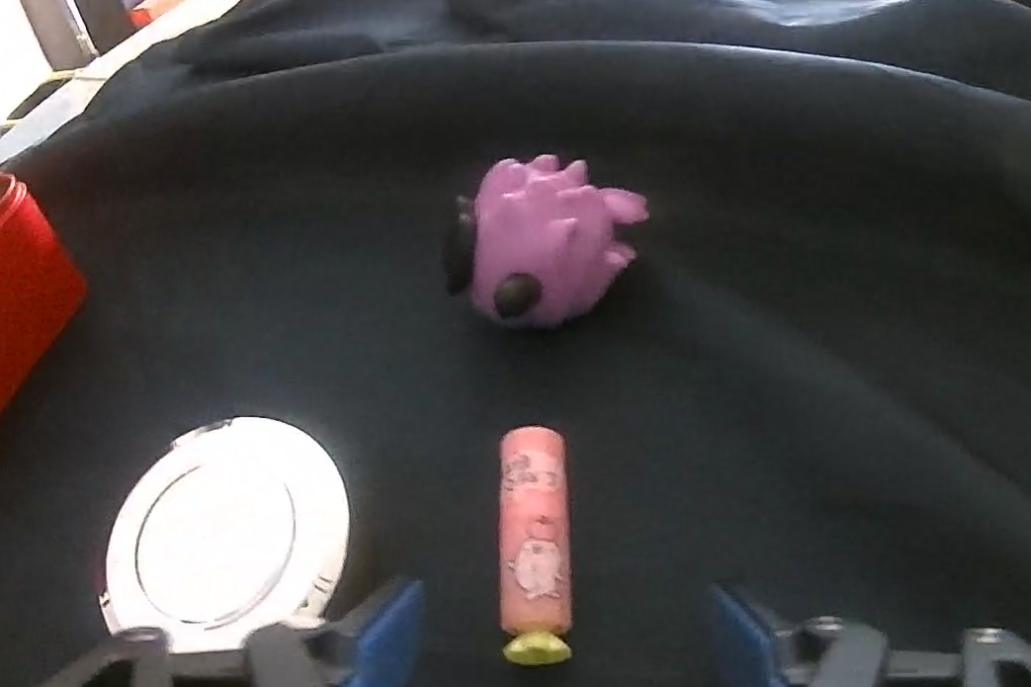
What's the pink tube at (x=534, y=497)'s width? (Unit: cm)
1.7
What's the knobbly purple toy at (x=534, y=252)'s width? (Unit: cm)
5.0
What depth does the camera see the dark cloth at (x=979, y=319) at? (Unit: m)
0.211
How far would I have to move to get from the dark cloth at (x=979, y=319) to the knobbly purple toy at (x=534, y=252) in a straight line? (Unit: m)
0.143
